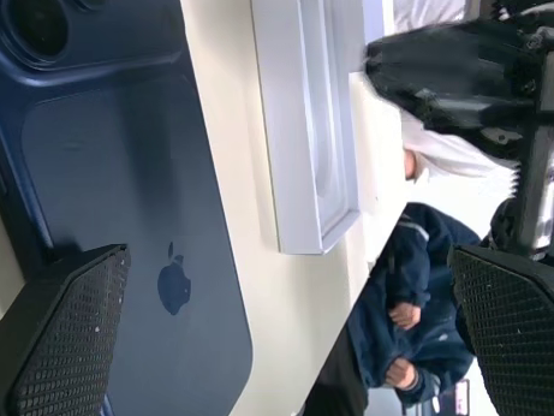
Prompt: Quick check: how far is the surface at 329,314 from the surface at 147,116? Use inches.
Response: 8.6 in.

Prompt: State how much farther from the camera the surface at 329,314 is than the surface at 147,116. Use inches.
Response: 7.3 in.

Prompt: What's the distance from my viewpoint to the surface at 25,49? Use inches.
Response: 3.5 in.

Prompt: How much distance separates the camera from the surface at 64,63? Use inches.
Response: 3.9 in.

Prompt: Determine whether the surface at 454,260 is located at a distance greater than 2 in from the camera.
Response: Yes.

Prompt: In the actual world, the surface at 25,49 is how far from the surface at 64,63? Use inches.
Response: 0.4 in.

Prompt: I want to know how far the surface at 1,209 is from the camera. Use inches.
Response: 3.5 in.

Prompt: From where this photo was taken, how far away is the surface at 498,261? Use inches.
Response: 3.5 in.

